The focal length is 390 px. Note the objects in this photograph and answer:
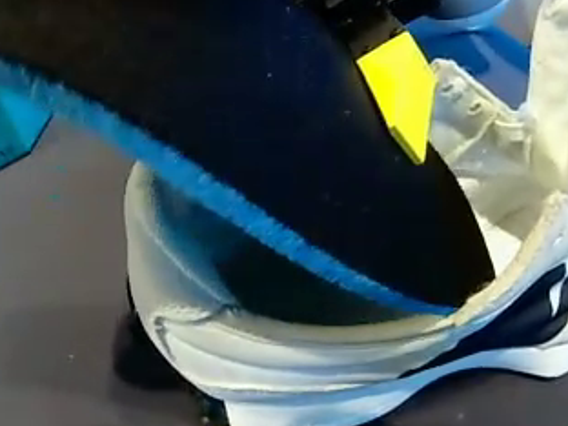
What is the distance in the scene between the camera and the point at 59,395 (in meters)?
0.182

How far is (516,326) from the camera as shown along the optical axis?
12.2cm

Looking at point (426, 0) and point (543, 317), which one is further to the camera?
point (426, 0)

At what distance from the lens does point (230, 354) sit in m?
0.105

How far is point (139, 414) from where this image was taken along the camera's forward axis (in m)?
0.170

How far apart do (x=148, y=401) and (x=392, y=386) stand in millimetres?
126

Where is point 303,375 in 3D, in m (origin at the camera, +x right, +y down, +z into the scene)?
(0.005, 0.049, 0.109)

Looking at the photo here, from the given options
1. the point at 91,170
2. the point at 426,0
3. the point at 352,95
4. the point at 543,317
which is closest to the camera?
the point at 352,95

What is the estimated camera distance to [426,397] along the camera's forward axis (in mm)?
154

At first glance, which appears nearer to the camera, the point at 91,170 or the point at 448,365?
the point at 448,365

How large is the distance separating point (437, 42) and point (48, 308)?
0.483 m

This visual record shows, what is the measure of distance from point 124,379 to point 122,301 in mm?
51

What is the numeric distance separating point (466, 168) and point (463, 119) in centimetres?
2.9

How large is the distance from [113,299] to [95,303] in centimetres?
1.5

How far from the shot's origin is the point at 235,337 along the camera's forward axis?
0.331 feet

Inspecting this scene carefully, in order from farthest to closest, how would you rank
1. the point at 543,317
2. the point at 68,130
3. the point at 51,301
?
1. the point at 68,130
2. the point at 51,301
3. the point at 543,317

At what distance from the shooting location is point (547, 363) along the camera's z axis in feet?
0.450

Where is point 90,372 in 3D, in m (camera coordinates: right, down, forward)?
(-0.118, 0.083, 0.191)

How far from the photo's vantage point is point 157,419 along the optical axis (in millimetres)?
167

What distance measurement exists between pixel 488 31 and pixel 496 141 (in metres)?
0.450

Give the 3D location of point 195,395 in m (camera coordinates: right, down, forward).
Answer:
(-0.048, 0.087, 0.173)

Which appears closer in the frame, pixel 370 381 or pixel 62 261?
pixel 370 381

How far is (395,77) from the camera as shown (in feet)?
0.364
